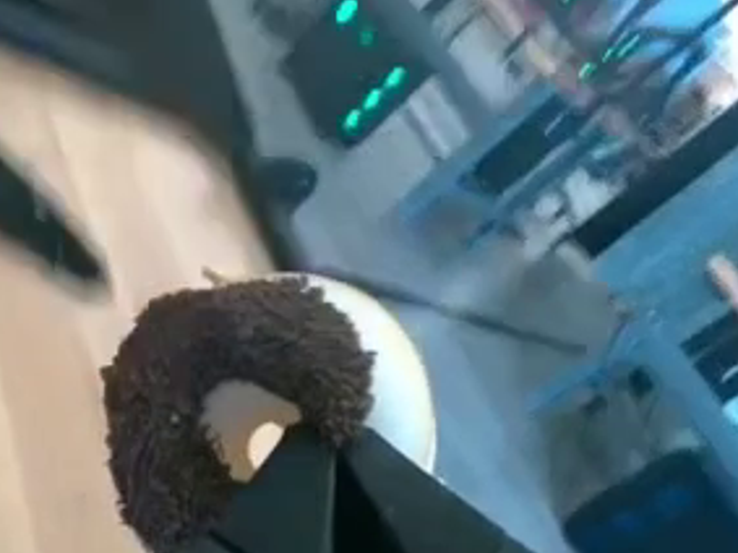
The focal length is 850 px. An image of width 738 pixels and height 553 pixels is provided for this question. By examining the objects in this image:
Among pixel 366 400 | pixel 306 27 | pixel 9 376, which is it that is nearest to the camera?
pixel 366 400

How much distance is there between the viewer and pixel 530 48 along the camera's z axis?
369.1cm

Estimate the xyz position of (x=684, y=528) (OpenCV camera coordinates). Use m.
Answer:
(0.959, 0.782, 2.748)

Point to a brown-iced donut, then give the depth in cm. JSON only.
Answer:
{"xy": [238, 410], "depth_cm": 11.7}

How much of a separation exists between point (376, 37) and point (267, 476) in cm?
356.6

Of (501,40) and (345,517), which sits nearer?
(345,517)

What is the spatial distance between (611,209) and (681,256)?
341 millimetres

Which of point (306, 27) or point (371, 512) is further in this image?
point (306, 27)

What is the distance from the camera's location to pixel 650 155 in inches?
149.23

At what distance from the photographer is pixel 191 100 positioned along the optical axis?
118mm

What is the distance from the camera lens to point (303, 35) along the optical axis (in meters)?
3.646

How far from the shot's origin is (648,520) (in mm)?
2801

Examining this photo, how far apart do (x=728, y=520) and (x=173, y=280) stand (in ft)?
8.562

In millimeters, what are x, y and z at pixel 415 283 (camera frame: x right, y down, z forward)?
(165, 29, 3330)

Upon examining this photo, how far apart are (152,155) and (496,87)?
10.898 ft

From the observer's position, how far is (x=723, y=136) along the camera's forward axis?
12.140ft

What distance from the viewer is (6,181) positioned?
10.6 cm

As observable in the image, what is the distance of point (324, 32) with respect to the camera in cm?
361.7
